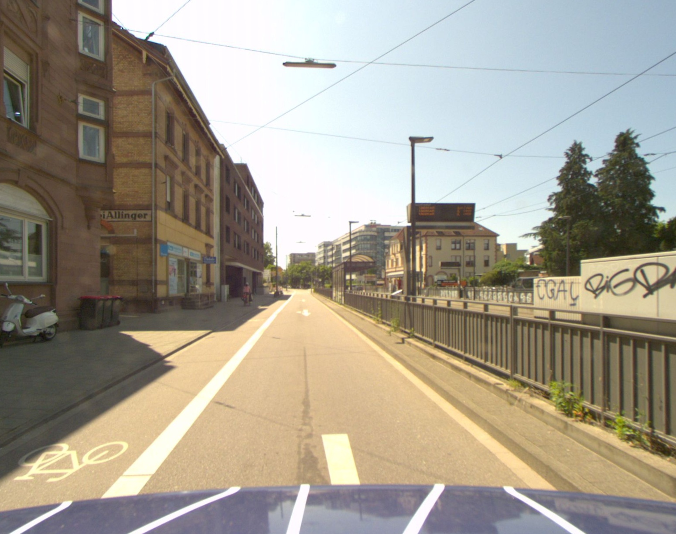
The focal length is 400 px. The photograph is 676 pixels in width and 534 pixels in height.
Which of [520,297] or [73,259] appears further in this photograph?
[520,297]

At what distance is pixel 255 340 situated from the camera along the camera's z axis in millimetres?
11616

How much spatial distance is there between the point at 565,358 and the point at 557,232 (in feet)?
147

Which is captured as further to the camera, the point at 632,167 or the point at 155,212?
the point at 632,167

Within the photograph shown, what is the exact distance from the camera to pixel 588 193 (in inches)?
1671

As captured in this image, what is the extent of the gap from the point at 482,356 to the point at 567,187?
4442cm

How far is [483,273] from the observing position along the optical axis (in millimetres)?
69329

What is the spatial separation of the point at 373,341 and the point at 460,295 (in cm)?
2662

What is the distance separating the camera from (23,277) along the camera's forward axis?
9907 millimetres

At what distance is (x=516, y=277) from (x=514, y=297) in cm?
4223

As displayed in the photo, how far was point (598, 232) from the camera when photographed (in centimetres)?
4146

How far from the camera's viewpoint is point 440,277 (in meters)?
70.4

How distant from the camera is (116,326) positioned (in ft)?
43.0

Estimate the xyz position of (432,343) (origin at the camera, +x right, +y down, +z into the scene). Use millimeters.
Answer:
(1751, 1464, 7685)

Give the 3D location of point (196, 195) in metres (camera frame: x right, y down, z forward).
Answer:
(-9.84, -4.82, 26.60)

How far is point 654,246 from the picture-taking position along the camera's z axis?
40.6 m

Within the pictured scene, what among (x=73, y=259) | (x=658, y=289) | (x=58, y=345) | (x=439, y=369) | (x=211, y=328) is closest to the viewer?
(x=658, y=289)

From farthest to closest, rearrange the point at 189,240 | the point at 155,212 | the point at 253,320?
the point at 189,240 → the point at 155,212 → the point at 253,320

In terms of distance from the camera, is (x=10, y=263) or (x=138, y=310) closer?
(x=10, y=263)

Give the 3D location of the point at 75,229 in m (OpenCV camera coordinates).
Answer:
(-8.35, -1.20, 11.94)

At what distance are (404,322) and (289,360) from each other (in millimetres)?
3062

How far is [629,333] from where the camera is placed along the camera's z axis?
3222mm

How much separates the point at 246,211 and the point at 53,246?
3922 cm
